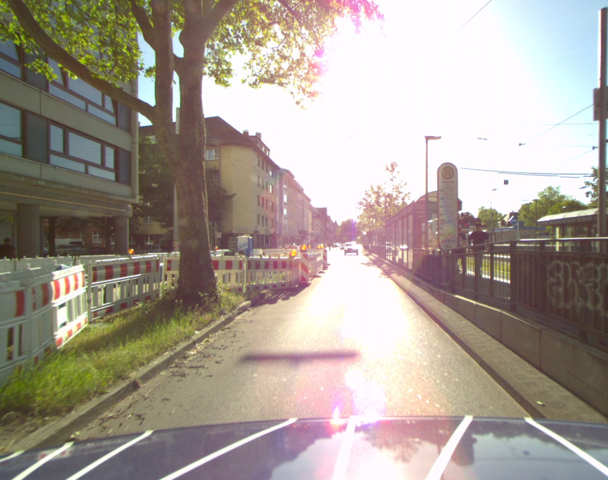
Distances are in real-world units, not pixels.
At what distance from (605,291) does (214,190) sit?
143 ft

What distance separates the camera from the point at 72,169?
54.5 ft

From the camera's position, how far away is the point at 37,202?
14.5 meters

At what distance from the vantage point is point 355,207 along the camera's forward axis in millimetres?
37784

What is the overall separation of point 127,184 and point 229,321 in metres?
15.3

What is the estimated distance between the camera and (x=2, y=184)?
43.8 feet

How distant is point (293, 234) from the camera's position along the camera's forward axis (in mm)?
72190

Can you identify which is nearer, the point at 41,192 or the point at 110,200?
the point at 41,192

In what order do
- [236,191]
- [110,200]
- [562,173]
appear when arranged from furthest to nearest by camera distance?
[236,191] → [562,173] → [110,200]

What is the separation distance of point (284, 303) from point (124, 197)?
530 inches

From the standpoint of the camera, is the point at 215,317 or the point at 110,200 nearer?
the point at 215,317

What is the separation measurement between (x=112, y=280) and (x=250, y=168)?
40.4 m

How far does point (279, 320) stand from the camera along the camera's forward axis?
7603 millimetres

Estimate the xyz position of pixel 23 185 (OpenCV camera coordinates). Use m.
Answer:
(-9.83, -1.91, 13.97)

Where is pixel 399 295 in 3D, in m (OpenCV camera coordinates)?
(2.92, 1.66, 9.79)

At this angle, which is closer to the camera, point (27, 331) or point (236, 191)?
point (27, 331)

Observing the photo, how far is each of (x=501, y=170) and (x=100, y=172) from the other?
77.0 ft

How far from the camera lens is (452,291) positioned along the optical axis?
693 cm

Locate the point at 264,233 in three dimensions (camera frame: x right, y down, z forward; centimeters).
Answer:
(-517, -99, 5102)

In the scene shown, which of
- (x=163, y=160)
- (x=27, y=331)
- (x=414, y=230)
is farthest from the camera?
(x=414, y=230)

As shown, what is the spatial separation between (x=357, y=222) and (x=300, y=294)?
4716 cm

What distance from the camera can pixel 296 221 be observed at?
254 ft

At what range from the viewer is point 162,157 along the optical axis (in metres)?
6.76
